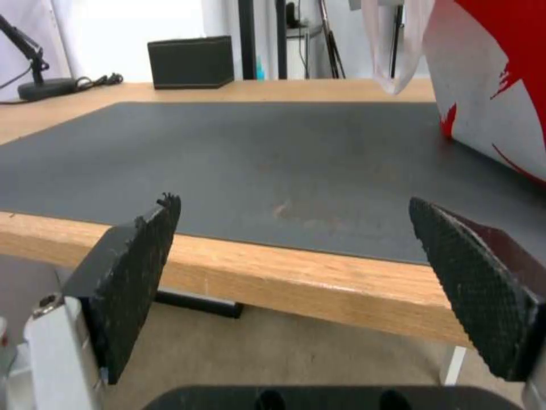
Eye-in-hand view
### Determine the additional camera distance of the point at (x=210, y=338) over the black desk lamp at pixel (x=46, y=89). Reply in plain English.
Looks like 39.1 cm.

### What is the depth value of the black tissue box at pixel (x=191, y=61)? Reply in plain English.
About 73.4 cm.

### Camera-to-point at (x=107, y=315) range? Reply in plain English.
7.8 cm or so.

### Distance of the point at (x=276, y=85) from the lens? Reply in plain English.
About 73.6 cm from the camera.

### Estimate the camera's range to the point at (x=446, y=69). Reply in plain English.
The camera is 32.8 cm from the point at (x=446, y=69).

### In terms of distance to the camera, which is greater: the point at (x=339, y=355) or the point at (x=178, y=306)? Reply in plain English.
My answer is the point at (x=178, y=306).

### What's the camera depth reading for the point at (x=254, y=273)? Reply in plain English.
22.8 cm from the camera.

